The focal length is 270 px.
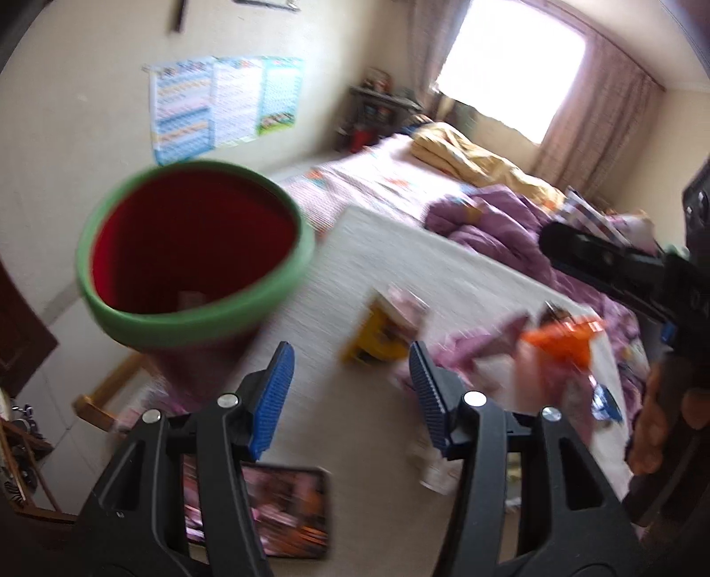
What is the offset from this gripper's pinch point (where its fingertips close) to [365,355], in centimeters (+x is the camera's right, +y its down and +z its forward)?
(1.1, 2.7, 8.9)

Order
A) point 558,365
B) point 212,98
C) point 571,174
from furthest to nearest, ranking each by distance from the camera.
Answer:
point 571,174, point 212,98, point 558,365

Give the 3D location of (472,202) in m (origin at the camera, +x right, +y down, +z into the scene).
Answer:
(0.460, -0.299, 0.954)

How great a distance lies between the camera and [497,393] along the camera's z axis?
0.739 ft

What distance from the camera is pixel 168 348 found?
0.146m

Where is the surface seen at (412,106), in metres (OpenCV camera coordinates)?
(0.558, -1.617, 2.132)

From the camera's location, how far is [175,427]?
6.3cm

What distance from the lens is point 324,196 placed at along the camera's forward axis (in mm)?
988

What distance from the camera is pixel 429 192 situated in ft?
4.207

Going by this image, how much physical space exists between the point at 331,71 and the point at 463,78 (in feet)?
4.149

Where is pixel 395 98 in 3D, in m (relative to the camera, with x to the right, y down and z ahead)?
(0.406, -1.724, 2.168)

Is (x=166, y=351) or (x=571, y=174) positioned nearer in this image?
(x=166, y=351)

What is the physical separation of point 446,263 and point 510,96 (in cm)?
264.3

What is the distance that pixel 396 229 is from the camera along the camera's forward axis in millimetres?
370

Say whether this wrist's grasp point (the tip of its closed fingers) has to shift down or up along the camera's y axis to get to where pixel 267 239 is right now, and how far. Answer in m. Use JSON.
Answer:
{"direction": "up", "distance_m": 0.081}

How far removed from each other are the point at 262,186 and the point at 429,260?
8.74 inches

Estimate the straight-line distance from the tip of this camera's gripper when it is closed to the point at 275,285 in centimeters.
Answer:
9.2

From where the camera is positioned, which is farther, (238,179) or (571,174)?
(571,174)

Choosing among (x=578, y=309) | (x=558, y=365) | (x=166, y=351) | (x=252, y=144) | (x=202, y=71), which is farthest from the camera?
(x=252, y=144)

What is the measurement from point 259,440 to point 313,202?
94.1cm

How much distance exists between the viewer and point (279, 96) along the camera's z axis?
1536mm

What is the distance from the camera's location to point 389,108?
2.337 meters

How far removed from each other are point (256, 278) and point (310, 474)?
24.3cm

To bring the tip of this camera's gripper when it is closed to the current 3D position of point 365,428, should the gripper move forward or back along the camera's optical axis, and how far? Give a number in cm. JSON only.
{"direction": "forward", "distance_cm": 5.1}

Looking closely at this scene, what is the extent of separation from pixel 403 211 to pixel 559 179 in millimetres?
2056

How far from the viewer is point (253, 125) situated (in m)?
1.511
